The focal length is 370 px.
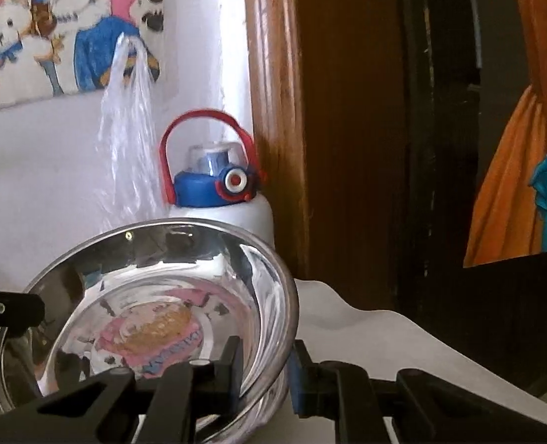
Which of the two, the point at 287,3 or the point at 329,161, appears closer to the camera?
the point at 287,3

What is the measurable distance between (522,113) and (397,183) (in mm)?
316

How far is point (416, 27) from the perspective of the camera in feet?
1.501

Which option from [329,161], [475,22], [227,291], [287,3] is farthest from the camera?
[475,22]

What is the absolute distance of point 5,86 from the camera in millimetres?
292

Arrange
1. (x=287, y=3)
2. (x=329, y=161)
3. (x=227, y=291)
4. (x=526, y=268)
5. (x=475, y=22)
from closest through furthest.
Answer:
(x=227, y=291) → (x=287, y=3) → (x=329, y=161) → (x=475, y=22) → (x=526, y=268)

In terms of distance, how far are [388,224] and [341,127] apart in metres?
0.177

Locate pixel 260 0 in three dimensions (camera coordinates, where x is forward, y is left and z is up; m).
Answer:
(0.359, 0.013, 0.251)

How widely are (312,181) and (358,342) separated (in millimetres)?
191

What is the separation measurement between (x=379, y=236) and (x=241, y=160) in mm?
254

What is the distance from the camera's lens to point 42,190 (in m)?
0.343

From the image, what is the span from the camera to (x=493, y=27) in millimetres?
485

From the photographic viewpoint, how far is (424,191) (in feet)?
1.740

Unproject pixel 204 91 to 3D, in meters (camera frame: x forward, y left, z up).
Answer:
(0.449, 0.088, 0.170)

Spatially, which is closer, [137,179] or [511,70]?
[137,179]

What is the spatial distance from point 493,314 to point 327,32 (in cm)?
64.6

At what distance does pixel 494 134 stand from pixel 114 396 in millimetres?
655

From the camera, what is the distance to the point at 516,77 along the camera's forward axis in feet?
1.706

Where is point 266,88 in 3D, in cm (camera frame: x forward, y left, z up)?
(39.2, 0.8, 14.9)

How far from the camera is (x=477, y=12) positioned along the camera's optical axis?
0.471 m

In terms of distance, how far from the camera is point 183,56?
420 mm

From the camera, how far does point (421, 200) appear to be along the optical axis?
21.05 inches

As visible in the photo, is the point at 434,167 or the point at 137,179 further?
the point at 434,167
